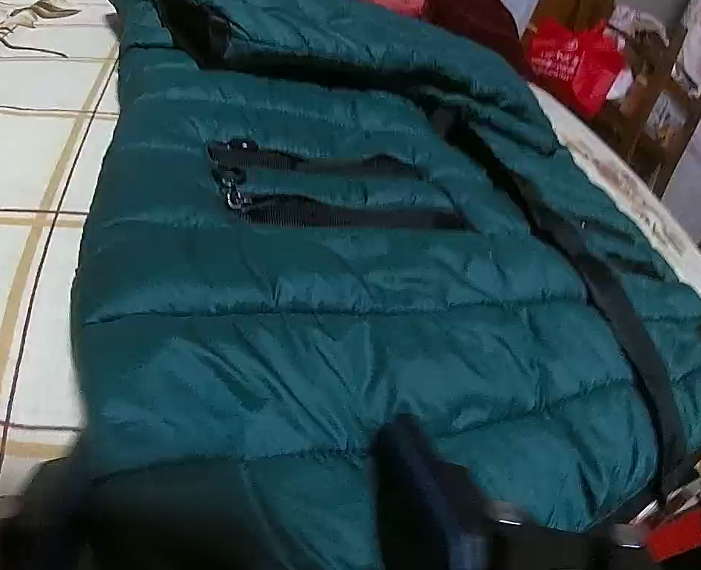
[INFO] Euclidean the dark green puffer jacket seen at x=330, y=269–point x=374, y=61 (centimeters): 20.4
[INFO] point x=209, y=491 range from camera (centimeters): 9.1
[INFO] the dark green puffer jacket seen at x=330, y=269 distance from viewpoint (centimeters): 14.8
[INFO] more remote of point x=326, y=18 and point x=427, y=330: point x=326, y=18
